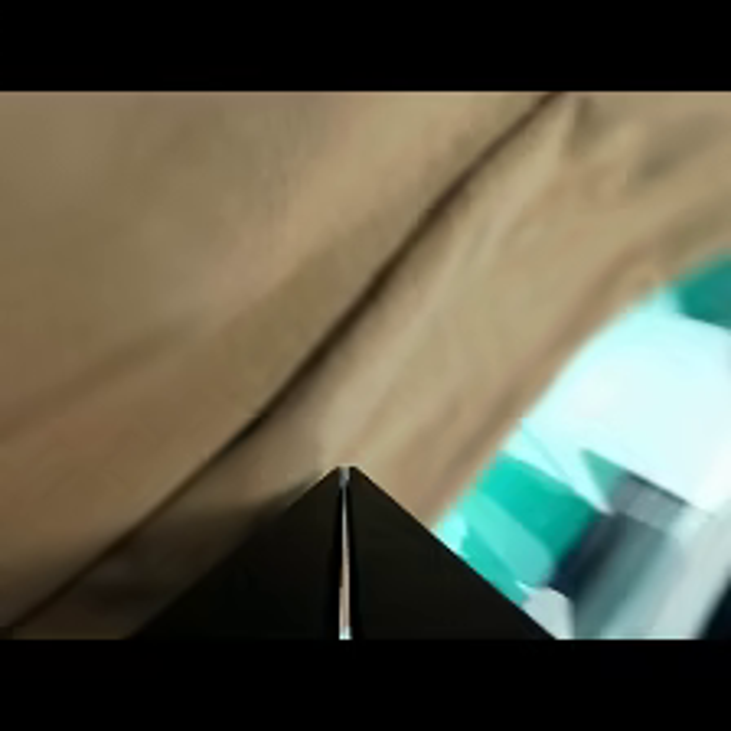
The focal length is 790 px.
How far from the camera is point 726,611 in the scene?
1.995ft
